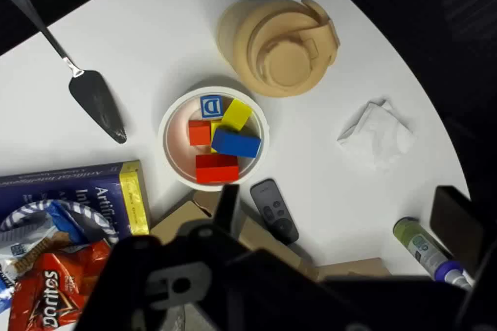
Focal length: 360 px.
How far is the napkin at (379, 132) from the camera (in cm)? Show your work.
True size ≈ 10.0 cm
Endpoints: (352, 154), (399, 117)
Apparent size = sqrt((399 - 352)^2 + (154 - 117)^2) = 60 px
Distance = focal length * true size / apparent size = 360 * 10.0 / 60 = 60.0 cm
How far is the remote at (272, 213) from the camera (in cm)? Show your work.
True size ≈ 4.8 cm
Endpoints: (263, 218), (287, 207)
Apparent size = sqrt((287 - 263)^2 + (218 - 207)^2) = 26 px
Distance = focal length * true size / apparent size = 360 * 4.8 / 26 = 66.5 cm
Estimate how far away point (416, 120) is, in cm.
63.0
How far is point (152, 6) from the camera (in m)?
0.478
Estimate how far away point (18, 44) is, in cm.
46.8
